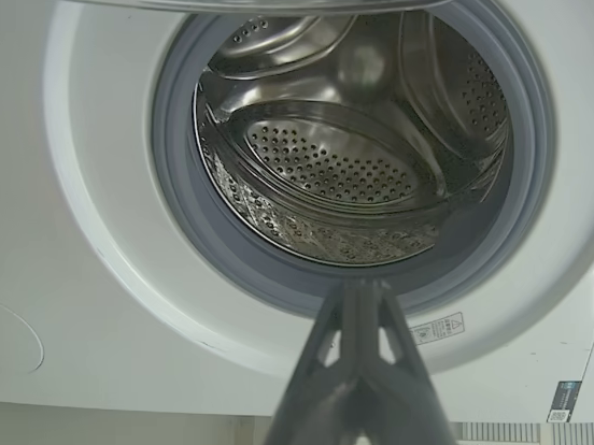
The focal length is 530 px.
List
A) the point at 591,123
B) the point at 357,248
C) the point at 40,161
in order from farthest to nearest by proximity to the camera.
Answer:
the point at 357,248 → the point at 40,161 → the point at 591,123

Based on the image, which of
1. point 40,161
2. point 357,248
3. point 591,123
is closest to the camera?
point 591,123

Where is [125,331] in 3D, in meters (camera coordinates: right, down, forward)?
(-0.178, 0.115, 0.579)

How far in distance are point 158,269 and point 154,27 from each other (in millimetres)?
229

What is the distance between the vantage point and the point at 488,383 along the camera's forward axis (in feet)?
1.762

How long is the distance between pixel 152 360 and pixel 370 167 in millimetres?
441

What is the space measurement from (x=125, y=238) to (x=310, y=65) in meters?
0.414

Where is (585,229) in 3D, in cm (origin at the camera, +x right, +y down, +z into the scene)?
(26.0, 0.5, 44.8)

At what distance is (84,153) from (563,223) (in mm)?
429

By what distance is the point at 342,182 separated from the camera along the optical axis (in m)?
0.862

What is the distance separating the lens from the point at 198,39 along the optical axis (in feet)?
1.422

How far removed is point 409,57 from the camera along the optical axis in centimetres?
76.0

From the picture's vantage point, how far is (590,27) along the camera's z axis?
1.233 feet

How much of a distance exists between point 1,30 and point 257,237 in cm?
27.2

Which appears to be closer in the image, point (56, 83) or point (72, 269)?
point (56, 83)

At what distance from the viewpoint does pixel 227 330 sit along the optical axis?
1.892 feet

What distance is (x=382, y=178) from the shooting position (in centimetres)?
84.6

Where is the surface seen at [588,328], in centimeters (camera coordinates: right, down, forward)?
(28.8, 10.4, 48.7)

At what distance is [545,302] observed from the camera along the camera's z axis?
19.22 inches

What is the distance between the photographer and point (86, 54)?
0.455 m

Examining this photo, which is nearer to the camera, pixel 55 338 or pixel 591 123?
pixel 591 123

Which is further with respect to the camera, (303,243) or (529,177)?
(303,243)

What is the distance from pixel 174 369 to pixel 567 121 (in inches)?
18.37
